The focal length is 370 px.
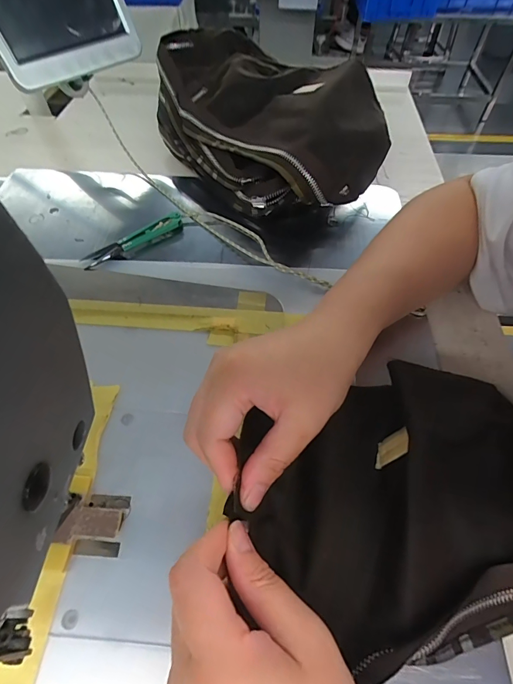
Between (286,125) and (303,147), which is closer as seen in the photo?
(303,147)

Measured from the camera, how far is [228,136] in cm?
38.0

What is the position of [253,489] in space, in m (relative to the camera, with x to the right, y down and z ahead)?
(-0.002, 0.077, 0.192)

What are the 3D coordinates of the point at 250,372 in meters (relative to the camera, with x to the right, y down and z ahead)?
(-0.003, 0.015, 0.187)

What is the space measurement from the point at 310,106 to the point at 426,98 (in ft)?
6.705

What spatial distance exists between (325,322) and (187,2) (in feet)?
7.916

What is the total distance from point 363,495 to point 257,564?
3.74 inches

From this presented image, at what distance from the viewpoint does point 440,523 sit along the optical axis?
0.702ft

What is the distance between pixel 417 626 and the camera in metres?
0.187

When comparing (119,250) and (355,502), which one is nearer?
(355,502)

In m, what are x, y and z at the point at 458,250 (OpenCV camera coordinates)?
(0.155, -0.070, 0.282)

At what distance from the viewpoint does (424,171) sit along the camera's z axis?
0.459 m

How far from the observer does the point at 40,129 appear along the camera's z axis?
1.842 ft

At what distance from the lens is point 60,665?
193mm

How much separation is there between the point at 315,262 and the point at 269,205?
0.088 metres

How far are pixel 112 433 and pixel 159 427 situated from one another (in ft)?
0.109

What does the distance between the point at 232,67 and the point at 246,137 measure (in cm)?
11.1

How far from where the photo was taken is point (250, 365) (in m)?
0.188

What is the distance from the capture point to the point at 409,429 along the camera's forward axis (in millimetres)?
230

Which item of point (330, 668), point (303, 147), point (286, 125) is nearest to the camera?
point (330, 668)

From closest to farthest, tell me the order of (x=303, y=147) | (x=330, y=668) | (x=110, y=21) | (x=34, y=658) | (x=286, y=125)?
(x=330, y=668)
(x=34, y=658)
(x=303, y=147)
(x=286, y=125)
(x=110, y=21)

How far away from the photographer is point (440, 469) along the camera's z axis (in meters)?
0.223

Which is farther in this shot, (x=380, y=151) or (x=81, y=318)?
(x=380, y=151)
